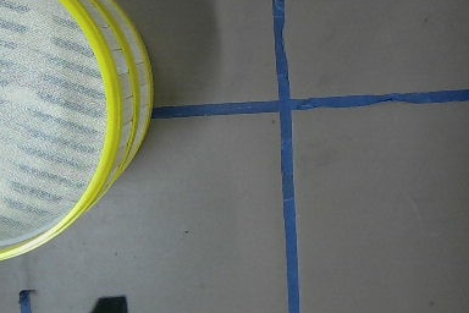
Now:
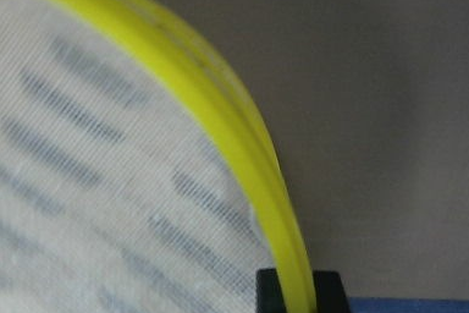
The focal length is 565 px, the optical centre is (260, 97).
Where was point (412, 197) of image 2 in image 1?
[196, 48]
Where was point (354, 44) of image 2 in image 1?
out of view
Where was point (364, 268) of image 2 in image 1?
[177, 89]
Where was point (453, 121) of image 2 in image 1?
[211, 6]
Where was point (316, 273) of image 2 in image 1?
on the gripper
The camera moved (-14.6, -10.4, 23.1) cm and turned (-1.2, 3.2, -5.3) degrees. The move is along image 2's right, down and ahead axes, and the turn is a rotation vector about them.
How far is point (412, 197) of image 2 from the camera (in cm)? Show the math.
Match in image 1: (196, 48)
Lens distortion: small
With the camera's turn undone = (196, 48) rotated by (1.2, -3.2, 5.3) degrees = (169, 28)
Disparity in x = 169 - 412 = -243 px
Pixels from centre = 169 - 260 = -91 px
Depth = (focal length * move right - pixels from centre * move ahead) / disparity = (565 * (-14.6) - (-91) * 23.1) / (-243) = (-8249 - (-2102.1)) / (-243) = -6146.9 / (-243) = 25.3 cm
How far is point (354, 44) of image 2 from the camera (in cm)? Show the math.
Match in image 1: out of view, so can't triangulate
Estimated depth: about 24.3 cm
